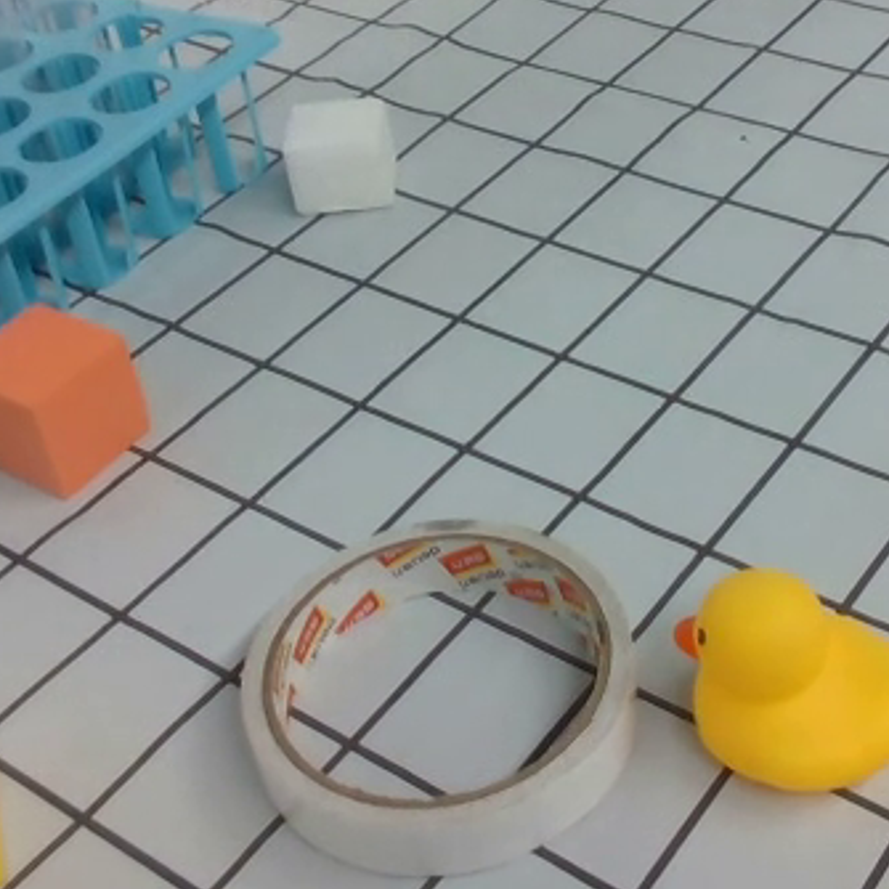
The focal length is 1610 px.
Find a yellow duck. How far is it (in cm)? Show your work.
Position in the image: (794, 680)
Edge pixels: (735, 770), (842, 615)
Size in pixels = √((842 − 735)² + (770 − 615)²) = 188 px
Real size ≈ 4.5 cm
Depth = focal length × real size ÷ size in pixels = 1610 × 4.5 ÷ 188 = 38.5 cm
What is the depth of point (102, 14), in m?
0.598
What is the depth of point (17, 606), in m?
0.432
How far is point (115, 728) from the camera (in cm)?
39.5
